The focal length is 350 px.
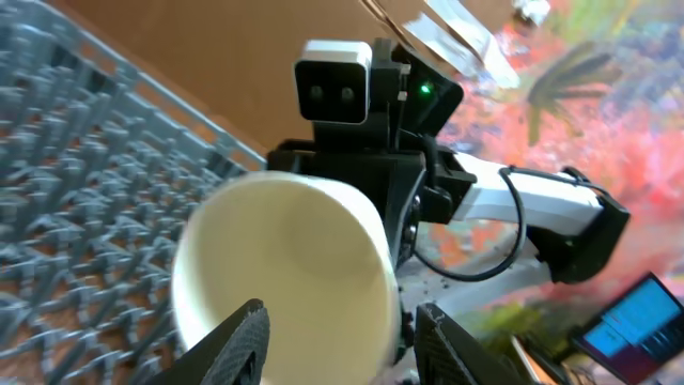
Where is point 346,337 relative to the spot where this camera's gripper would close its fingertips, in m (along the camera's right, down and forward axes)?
(0.002, 0.011, 0.012)

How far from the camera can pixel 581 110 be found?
90.4 cm

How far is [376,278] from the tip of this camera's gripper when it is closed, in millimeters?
18

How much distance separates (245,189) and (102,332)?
35.3 cm

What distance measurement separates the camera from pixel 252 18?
78.0 cm

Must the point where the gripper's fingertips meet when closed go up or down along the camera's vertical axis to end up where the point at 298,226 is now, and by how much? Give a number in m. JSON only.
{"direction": "up", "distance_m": 0.023}

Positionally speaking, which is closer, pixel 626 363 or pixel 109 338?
pixel 109 338

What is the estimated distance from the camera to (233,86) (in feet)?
2.780

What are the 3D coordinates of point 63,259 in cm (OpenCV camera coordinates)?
(-29.9, 7.0, 36.7)

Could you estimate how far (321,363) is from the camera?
106 millimetres

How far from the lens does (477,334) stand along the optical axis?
1329 mm

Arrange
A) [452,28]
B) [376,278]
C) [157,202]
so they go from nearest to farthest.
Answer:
[376,278] < [157,202] < [452,28]

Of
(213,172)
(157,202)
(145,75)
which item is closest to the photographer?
(157,202)

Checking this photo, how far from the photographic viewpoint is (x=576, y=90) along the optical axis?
881 millimetres

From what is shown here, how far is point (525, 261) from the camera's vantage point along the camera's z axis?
0.452 m

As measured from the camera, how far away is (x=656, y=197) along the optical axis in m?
1.023

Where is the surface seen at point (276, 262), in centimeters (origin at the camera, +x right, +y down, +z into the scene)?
(-2.2, 2.3, 11.6)

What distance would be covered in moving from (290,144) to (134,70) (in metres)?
0.470

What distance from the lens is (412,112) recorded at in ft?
0.931

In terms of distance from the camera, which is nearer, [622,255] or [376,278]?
[376,278]

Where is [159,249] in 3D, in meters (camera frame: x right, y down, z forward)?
(-0.241, 0.074, 0.454)

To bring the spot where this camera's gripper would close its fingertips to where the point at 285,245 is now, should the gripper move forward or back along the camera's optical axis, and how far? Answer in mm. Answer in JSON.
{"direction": "forward", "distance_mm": 19}

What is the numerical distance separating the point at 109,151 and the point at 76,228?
0.148 metres

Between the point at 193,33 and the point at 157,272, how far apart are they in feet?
1.952

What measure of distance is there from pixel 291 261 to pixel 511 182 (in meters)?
0.316

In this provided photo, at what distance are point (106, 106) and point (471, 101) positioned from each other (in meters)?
0.793

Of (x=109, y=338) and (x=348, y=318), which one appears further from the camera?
(x=109, y=338)
